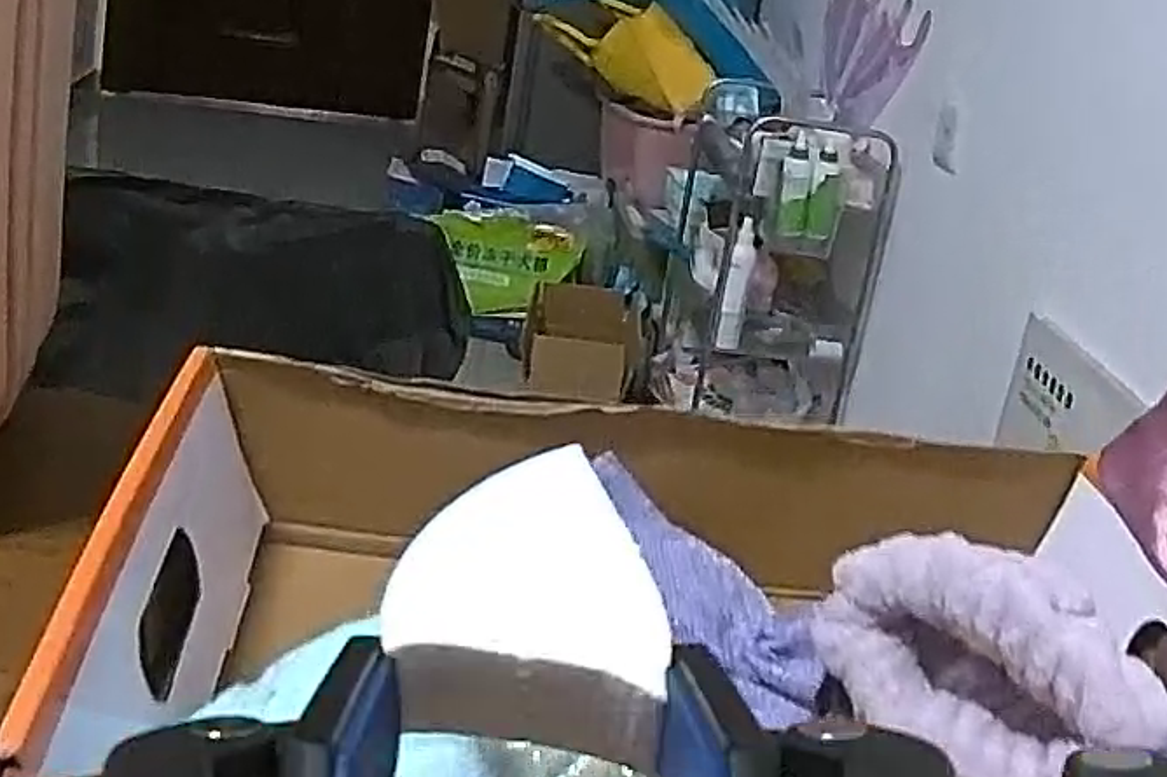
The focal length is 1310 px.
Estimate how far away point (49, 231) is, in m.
0.488
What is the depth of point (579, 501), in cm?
17.0
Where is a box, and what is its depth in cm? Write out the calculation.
Location: (586, 332)
Edge pixels: (524, 336), (638, 349)
Size in pixels = √((638 - 524)² + (349 - 336)²) = 115 px
True size ≈ 19.5 cm
Distance = focal length × true size / size in pixels = 1310 × 19.5 / 115 = 222.1 cm
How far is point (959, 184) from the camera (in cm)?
178.8
